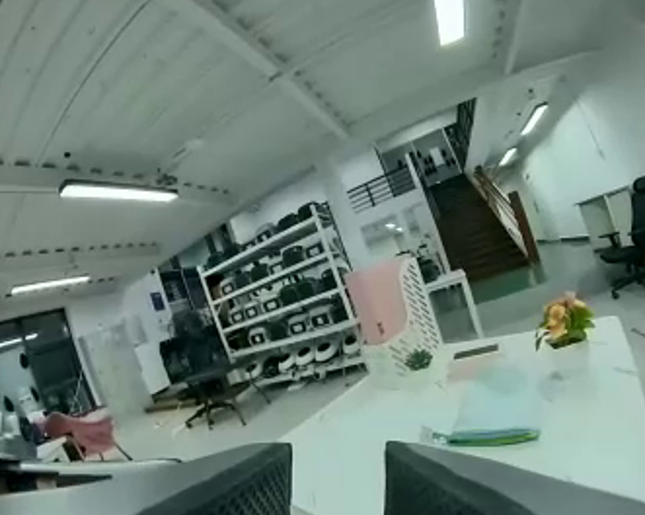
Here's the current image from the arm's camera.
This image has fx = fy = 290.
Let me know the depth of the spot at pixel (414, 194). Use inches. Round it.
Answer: The distance between the lens and the spot at pixel (414, 194) is 165in.
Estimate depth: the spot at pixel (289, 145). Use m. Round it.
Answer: The spot at pixel (289, 145) is at a depth of 3.58m.
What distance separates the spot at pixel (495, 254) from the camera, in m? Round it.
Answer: From where the picture was taken, the spot at pixel (495, 254) is about 4.11m away.
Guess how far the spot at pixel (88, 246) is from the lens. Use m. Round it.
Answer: The spot at pixel (88, 246) sits 3.47m from the camera.
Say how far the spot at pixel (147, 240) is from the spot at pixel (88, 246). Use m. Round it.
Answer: Measured in 3D, the distance from the spot at pixel (147, 240) to the spot at pixel (88, 246) is 0.88m.
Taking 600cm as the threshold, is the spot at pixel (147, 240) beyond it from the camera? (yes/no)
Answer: No.
